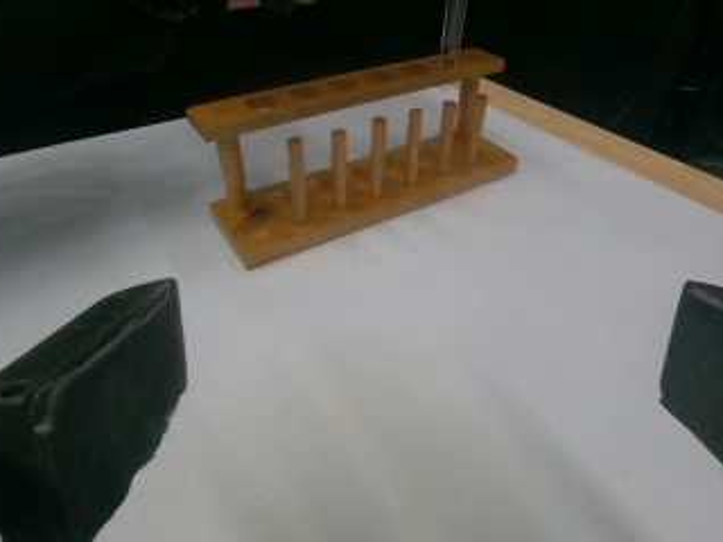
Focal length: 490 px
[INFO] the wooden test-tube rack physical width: 10.4 centimeters
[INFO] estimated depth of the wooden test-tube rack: 33.3 centimeters
